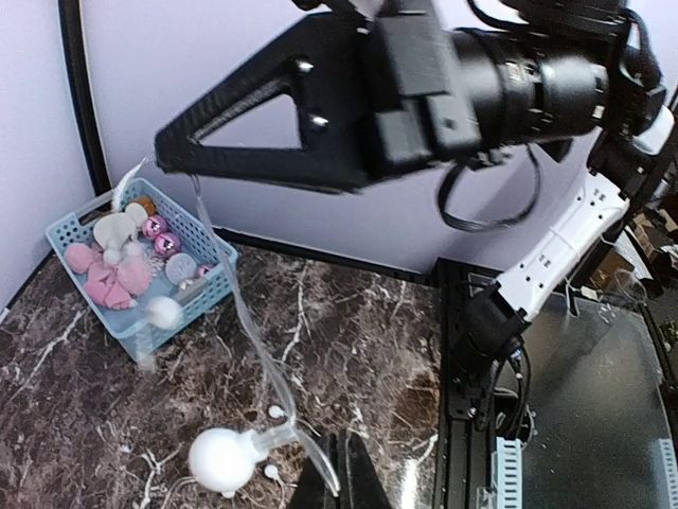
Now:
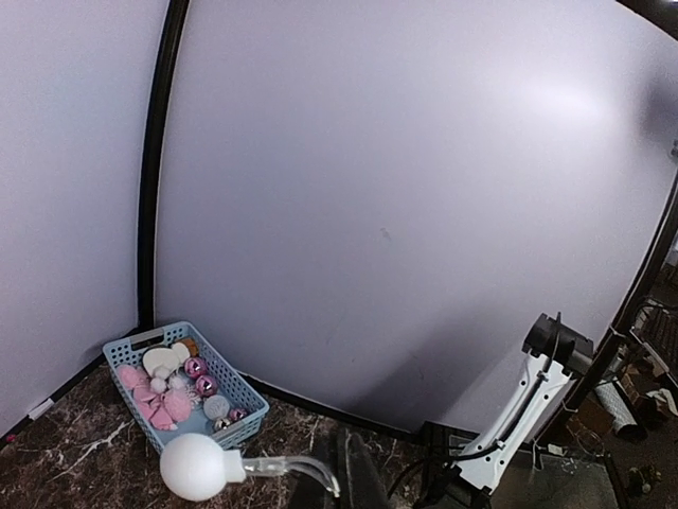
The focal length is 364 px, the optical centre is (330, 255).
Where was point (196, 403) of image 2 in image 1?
[158, 269]
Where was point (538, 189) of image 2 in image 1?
out of view
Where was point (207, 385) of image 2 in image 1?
[167, 244]
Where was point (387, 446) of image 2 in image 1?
[394, 291]
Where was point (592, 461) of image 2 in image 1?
[630, 310]
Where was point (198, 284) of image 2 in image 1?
[147, 131]
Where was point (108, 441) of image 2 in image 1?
[64, 338]
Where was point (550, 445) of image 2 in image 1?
[583, 288]
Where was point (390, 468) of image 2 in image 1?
[400, 317]
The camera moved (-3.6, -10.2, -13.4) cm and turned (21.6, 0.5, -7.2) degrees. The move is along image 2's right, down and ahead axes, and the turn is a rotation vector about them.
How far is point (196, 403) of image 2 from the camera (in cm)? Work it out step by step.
In image 1: (158, 269)
Lens distortion: too large to triangulate
Depth by eye: about 64.0 cm
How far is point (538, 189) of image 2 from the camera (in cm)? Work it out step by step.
In image 1: out of view, so can't triangulate
Depth by eye: about 54.1 cm
